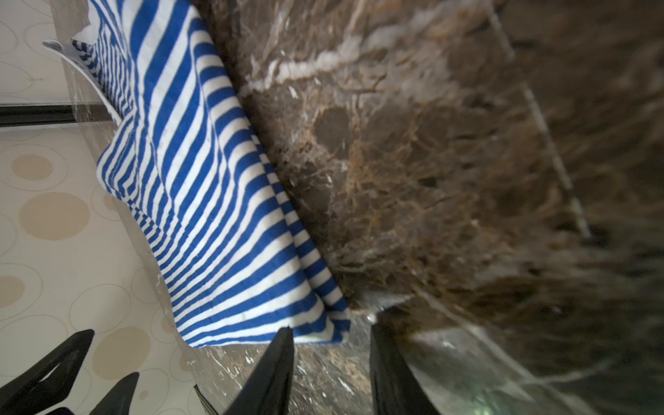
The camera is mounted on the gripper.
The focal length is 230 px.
Q: In the picture from the camera on the wrist, what's the up/down difference between the cloth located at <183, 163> and the gripper's direction line? [m] Count up as positive.
A: 0.049
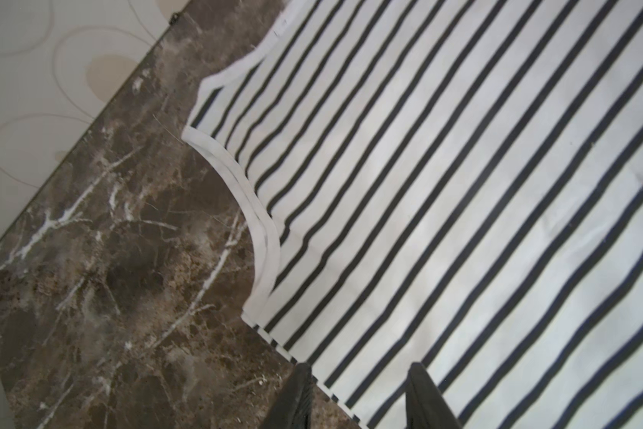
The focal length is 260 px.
Q: In the picture from the camera on the wrist, what's the up/down difference between the cloth located at <470, 160> and the gripper's direction line? [m] Positive means up.
A: 0.050
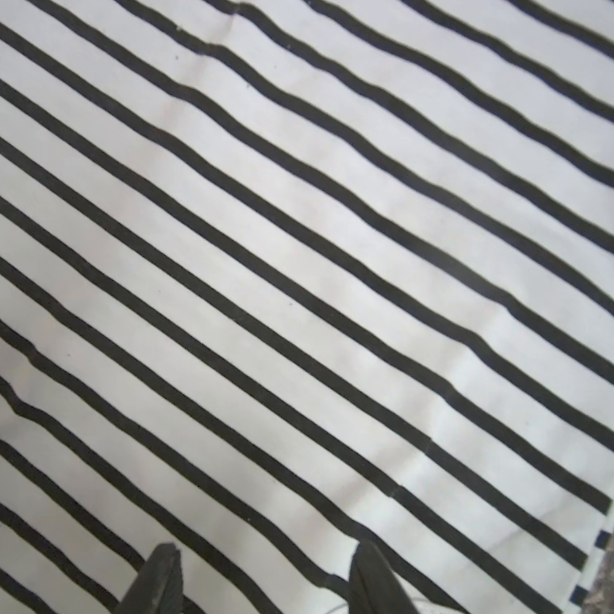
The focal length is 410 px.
Q: In the picture from the camera on the wrist, what's the up/down difference between the cloth located at <260, 264> and the gripper's direction line? [m] Positive means up.
A: 0.039
